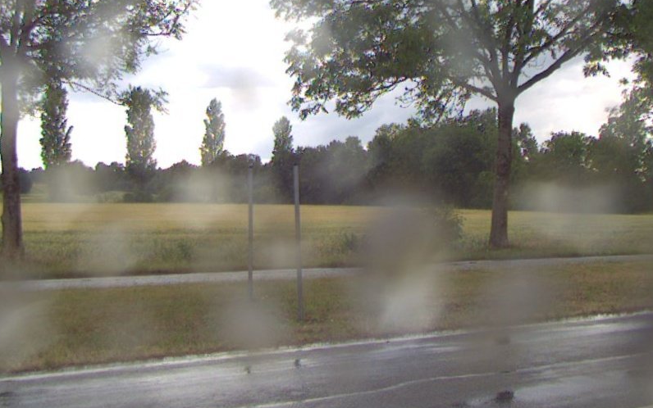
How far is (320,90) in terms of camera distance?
2032 centimetres

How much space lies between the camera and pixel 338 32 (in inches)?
698

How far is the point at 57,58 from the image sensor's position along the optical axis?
15161 millimetres

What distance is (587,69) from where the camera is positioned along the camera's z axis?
1884 cm

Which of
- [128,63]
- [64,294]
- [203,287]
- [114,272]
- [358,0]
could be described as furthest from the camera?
[128,63]

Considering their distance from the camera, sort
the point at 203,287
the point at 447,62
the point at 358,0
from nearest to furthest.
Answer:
the point at 203,287 → the point at 358,0 → the point at 447,62

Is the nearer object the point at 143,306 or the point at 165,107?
the point at 143,306

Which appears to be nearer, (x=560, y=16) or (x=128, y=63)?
(x=128, y=63)

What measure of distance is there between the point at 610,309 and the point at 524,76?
13078 mm

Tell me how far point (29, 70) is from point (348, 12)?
23.2 ft

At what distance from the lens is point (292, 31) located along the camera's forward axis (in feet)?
60.9

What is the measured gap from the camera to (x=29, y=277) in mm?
13883

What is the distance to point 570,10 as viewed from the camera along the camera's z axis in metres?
24.6

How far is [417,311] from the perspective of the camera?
34.3ft

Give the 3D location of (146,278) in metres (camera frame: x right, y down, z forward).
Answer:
(-2.97, 1.18, 13.18)

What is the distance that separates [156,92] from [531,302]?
9214mm

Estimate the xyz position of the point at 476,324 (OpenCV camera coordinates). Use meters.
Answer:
(1.78, 1.39, 9.90)

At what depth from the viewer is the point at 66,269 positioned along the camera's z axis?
15655 millimetres

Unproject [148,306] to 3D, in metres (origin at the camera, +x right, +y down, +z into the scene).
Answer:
(-2.38, 1.30, 10.70)

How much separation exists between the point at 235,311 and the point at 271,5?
582 inches

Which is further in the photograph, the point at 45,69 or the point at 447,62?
the point at 447,62

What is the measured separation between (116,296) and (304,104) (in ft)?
32.2

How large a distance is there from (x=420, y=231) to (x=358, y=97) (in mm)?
4297
